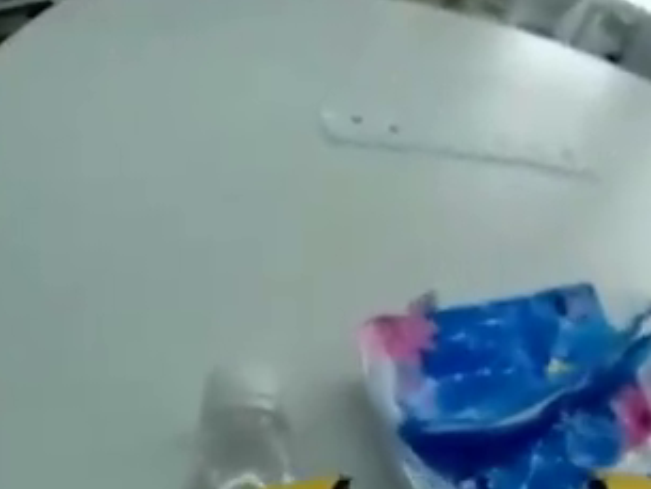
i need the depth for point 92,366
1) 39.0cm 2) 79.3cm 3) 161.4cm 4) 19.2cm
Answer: 4
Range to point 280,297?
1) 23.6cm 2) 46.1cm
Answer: 1
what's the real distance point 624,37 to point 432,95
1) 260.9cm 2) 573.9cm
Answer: 1
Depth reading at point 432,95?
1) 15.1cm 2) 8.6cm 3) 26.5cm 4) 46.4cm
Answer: 4
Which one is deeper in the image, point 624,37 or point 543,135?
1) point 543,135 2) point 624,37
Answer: 2
